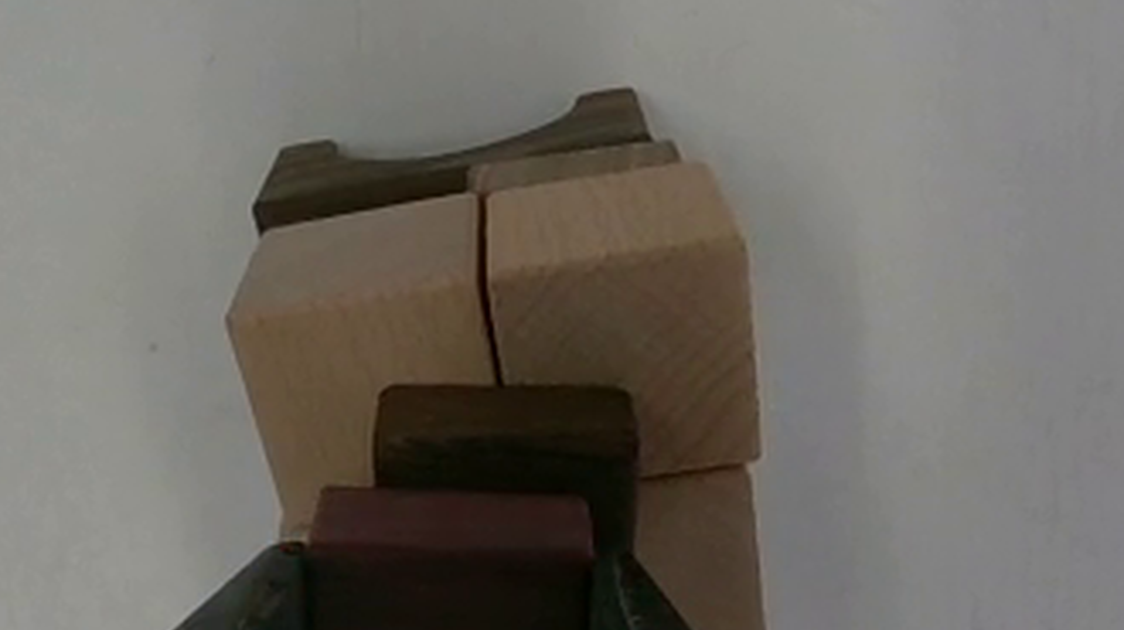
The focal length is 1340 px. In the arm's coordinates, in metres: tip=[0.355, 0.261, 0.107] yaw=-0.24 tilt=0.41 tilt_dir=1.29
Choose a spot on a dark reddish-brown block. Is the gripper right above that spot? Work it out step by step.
Dark reddish-brown block: pixel (451, 601)
Spot straight below the gripper: (449, 574)
Error right in the picture ≈ 0.001 m
Error up in the picture ≈ 0.001 m
Picture right, in the arm's axes = (cos(yaw), sin(yaw)) = (cos(-0.24), sin(-0.24)) = (0.971, -0.238)
Picture up, in the arm's axes = (-sin(yaw), cos(yaw)) = (0.238, 0.971)
Move = error right × picture right + error up × picture up = 0.001 × (0.971, -0.238) + 0.001 × (0.238, 0.971) = (0.001, 0.001) m
New position = tip + move = (0.355, 0.261) + (0.001, 0.001) = (0.356, 0.262) m
Distance to move = √(0.001² + 0.001²) = 0.001 m
Lined up (within 0.02 m)? 0.001 < 0.02, so yes
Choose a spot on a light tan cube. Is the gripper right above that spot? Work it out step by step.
Light tan cube: pixel (359, 304)
Spot straight below the gripper: (449, 574)
Error right in the picture ≈ -0.011 m
Error up in the picture ≈ 0.023 m
Picture right, in the arm's axes = (cos(yaw), sin(yaw)) = (cos(-0.24), sin(-0.24)) = (0.971, -0.238)
Picture up, in the arm's axes = (-sin(yaw), cos(yaw)) = (0.238, 0.971)
Move = error right × picture right + error up × picture up = -0.011 × (0.971, -0.238) + 0.023 × (0.238, 0.971) = (-0.005, 0.025) m
New position = tip + move = (0.355, 0.261) + (-0.005, 0.025) = (0.350, 0.286) m
Distance to move = √((-0.005)² + 0.025²) = 0.025 m
Lined up (within 0.02 m)? 0.025 ≥ 0.02, so no
